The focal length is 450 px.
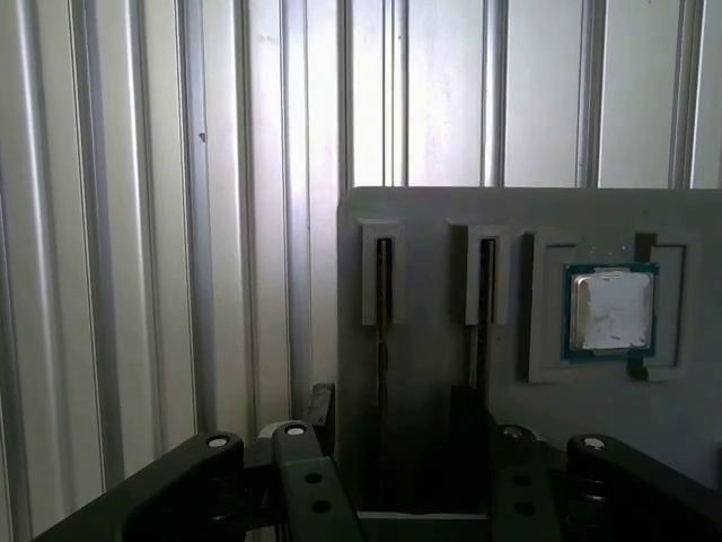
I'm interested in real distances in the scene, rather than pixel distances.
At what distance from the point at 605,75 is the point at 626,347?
0.108 metres

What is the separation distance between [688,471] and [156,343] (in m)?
0.229

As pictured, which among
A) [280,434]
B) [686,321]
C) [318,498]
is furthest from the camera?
[686,321]

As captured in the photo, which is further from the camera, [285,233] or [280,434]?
[285,233]

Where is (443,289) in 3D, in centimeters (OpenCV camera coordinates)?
(3.1, 0.5, 17.2)

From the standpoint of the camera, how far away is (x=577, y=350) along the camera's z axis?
16.9 cm

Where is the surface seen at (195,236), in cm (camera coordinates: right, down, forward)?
(-6.7, -1.6, 17.9)

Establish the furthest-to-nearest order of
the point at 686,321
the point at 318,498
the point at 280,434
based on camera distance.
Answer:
1. the point at 686,321
2. the point at 280,434
3. the point at 318,498

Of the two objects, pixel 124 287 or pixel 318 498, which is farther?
pixel 124 287

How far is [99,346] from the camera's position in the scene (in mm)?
182

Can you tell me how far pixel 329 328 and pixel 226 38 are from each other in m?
0.120

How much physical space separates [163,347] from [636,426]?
0.199 metres

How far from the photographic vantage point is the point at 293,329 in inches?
7.24

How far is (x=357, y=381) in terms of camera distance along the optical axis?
0.576 ft

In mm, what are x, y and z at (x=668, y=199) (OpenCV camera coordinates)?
(121, -31, 175)

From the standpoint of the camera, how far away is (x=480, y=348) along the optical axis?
174 mm

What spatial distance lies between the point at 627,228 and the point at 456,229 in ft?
0.226

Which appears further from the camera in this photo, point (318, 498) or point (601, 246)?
point (601, 246)

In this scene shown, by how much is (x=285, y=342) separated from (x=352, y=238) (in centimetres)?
5.2

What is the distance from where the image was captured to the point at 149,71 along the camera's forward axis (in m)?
0.171

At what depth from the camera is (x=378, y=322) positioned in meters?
0.162

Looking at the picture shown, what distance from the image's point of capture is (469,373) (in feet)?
0.576

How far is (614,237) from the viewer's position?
0.173 m
